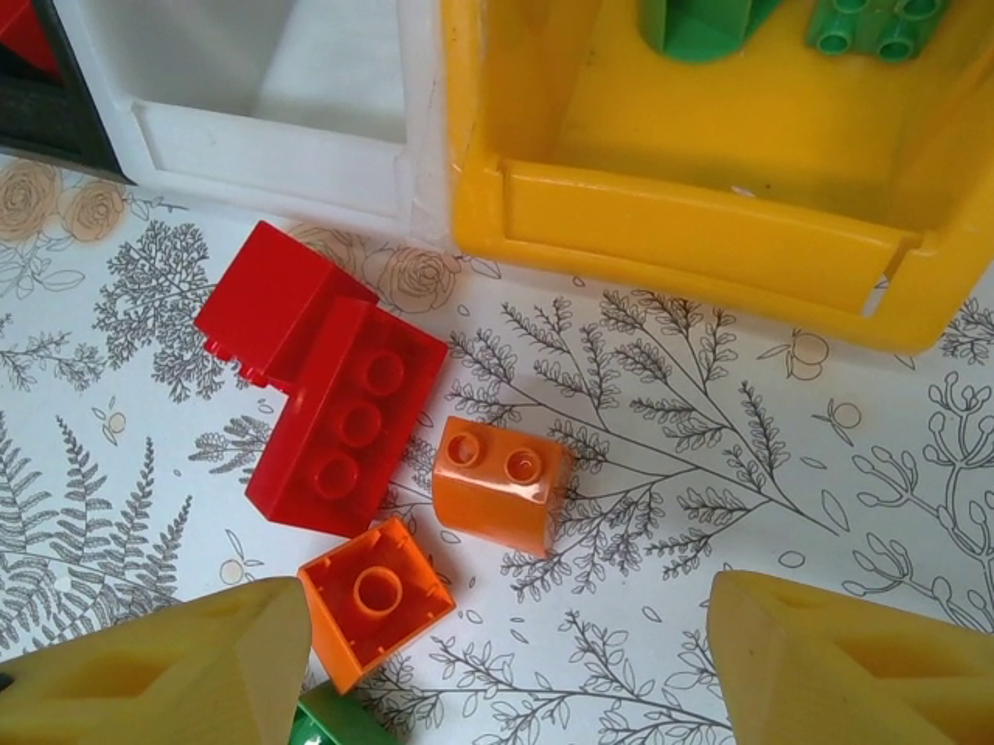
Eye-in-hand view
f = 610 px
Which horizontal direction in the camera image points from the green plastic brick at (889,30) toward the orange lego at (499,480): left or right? Left
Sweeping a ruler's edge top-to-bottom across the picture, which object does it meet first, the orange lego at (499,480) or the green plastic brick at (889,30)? The green plastic brick
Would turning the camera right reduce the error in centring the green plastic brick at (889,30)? Yes
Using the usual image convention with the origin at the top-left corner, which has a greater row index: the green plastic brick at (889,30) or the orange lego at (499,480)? The orange lego
